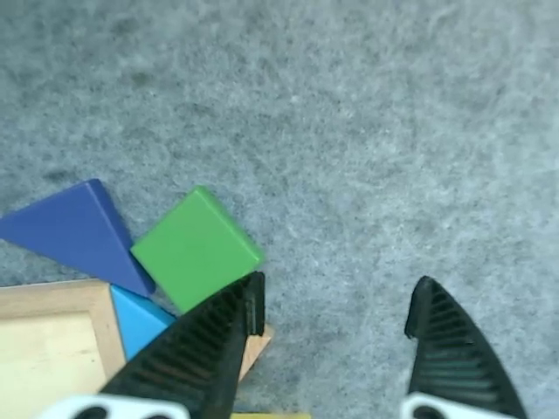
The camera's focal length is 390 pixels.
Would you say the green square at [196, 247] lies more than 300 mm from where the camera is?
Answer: No.
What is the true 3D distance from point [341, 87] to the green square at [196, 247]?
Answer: 74 mm.
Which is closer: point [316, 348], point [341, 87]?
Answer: Point [341, 87].
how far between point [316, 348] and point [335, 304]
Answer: 20 mm.
